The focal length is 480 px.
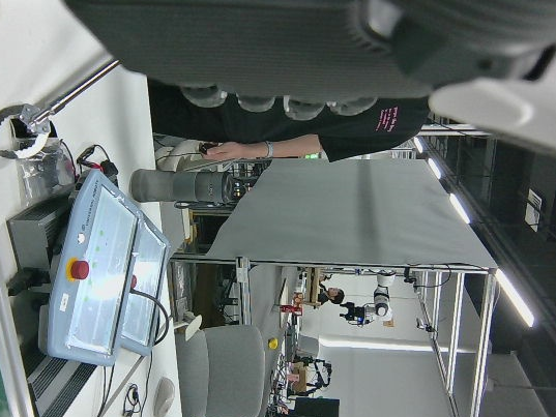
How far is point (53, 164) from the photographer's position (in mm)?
786

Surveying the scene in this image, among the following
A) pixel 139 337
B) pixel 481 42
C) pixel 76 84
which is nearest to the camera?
pixel 481 42

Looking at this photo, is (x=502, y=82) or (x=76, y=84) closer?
(x=502, y=82)

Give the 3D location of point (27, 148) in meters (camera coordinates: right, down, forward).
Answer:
(-0.372, -0.089, 0.696)

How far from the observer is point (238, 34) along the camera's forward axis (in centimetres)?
8.6

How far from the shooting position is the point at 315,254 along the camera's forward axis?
2183 mm

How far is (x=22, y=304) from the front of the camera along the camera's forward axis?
0.71 m

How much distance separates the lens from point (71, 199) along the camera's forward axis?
0.79 meters

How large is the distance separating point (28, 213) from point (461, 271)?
1661mm

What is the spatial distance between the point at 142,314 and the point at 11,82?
544 mm

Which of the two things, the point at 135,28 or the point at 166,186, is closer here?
the point at 135,28

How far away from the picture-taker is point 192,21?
84 mm

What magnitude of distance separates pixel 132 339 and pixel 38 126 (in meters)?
0.48

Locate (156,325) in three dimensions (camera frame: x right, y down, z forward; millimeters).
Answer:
(-283, 274, 1107)

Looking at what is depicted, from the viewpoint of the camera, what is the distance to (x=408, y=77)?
0.09 metres

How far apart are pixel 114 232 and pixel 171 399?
0.67 m

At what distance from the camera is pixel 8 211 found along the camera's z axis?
69.5 cm

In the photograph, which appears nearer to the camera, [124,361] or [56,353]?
[56,353]

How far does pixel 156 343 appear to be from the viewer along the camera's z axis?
1159mm

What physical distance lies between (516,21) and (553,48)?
29 millimetres

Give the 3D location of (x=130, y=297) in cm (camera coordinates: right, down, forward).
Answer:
(-30.2, 18.3, 97.2)

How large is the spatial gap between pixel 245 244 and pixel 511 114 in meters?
2.23

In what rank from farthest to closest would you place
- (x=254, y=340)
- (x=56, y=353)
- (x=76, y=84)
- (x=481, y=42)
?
(x=254, y=340)
(x=76, y=84)
(x=56, y=353)
(x=481, y=42)
